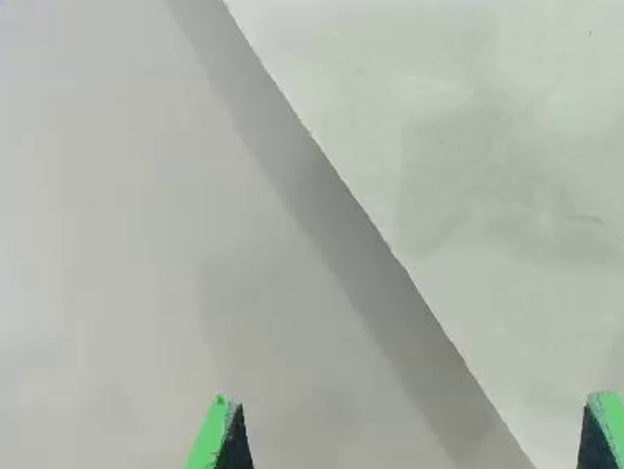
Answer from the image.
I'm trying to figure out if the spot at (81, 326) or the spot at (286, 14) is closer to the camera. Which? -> spot at (286, 14)
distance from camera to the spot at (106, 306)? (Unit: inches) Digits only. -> 10.9
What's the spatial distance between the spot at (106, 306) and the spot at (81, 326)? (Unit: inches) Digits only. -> 0.7
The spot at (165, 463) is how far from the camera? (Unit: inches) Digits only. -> 10.3
